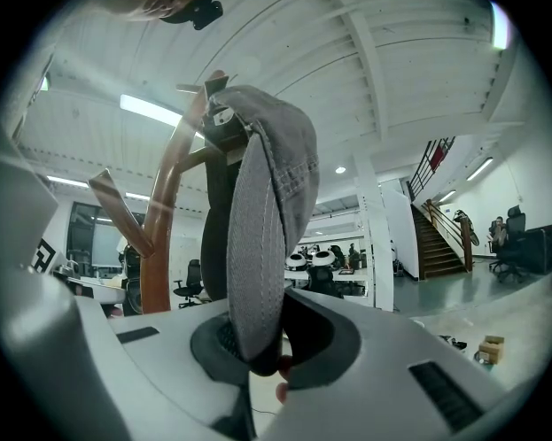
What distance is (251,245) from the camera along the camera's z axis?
0.073 metres

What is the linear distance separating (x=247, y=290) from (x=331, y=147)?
249.2cm

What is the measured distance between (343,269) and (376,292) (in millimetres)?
506

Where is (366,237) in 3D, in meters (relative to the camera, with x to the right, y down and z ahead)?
(0.871, 0.164, 1.138)

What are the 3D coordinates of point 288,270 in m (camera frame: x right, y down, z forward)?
(0.185, 0.753, 1.930)

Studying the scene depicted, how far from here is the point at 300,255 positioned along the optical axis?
6.604ft

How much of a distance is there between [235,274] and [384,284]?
1.869 metres

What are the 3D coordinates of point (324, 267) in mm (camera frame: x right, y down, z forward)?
(442, 431, 1134)

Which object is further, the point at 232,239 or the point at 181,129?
the point at 181,129

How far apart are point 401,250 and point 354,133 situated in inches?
140.21

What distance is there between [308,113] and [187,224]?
4865 millimetres

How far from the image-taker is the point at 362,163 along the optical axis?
1622mm

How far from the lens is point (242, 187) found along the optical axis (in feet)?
0.234

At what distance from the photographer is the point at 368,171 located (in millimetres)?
1555

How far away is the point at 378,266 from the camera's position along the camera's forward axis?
129.4 centimetres

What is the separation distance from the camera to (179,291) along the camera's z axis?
2.476 metres

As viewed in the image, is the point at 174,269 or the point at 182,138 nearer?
the point at 182,138

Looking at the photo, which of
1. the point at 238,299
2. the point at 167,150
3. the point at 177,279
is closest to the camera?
the point at 238,299

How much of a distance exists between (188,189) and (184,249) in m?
2.174

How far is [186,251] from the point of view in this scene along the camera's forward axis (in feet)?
13.341

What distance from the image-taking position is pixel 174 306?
2.556 m

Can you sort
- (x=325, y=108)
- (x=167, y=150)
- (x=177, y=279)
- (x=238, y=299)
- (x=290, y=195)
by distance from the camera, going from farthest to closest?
(x=177, y=279) → (x=325, y=108) → (x=167, y=150) → (x=290, y=195) → (x=238, y=299)

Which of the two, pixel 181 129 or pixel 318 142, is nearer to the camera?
pixel 181 129
